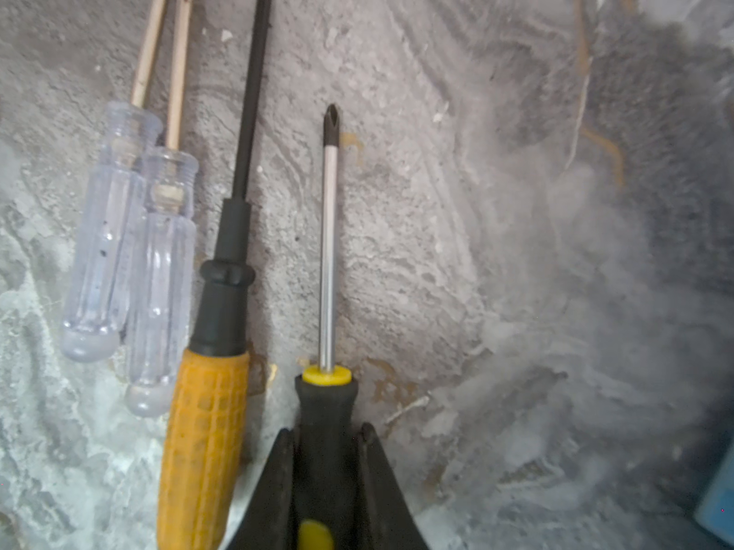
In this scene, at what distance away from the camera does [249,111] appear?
0.09m

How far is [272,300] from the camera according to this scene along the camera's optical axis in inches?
3.80

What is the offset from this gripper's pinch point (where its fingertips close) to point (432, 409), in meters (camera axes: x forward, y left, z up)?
(0.007, -0.036, 0.010)

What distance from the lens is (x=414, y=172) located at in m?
0.10

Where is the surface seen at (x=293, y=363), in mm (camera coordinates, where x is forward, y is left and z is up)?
(98, 25, -27)

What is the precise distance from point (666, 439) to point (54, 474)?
19.8cm

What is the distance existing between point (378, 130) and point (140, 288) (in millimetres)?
88

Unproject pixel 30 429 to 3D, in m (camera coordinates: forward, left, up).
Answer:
(0.094, 0.122, -0.053)

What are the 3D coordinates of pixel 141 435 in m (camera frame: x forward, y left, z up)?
(0.096, 0.078, -0.052)

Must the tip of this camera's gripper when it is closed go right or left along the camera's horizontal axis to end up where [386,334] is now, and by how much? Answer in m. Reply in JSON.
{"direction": "right", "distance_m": 0.022}

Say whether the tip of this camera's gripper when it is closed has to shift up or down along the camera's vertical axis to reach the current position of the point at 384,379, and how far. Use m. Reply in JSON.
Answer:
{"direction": "up", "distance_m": 0.018}

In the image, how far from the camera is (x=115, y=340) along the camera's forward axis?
0.09m

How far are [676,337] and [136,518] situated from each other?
0.18m

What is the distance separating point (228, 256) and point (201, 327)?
0.02 m

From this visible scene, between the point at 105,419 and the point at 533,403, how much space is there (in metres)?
0.14

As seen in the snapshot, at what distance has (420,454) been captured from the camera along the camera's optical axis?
10.1cm

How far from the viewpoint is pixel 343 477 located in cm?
8.6

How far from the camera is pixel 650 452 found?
10.4cm

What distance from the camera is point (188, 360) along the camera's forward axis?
0.08 meters

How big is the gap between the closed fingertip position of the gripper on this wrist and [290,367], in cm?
2.3

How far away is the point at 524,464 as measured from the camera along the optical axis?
0.336 ft

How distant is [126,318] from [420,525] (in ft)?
0.37
